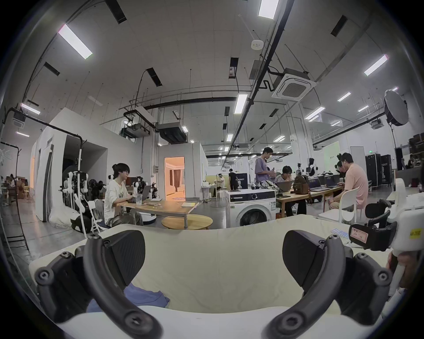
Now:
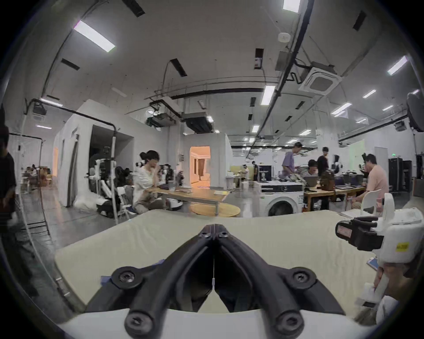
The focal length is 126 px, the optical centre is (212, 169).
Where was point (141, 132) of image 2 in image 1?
[115, 143]
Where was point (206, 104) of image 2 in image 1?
[181, 114]
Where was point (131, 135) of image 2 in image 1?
[105, 146]
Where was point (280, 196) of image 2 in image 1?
[251, 204]
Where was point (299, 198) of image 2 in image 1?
[271, 205]
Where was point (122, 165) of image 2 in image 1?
[96, 177]
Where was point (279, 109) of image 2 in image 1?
[253, 117]
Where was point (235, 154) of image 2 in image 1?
[211, 164]
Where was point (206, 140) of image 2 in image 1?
[180, 150]
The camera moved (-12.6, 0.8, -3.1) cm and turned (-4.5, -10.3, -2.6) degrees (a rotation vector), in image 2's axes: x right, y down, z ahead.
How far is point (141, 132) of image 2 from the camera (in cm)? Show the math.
Same point in image 1: (115, 143)
Lens distortion: too large to triangulate
Depth ≈ 460.1 cm
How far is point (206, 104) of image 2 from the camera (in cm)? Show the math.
Same point in image 1: (181, 114)
Lens distortion: too large to triangulate
Depth ≈ 705.0 cm
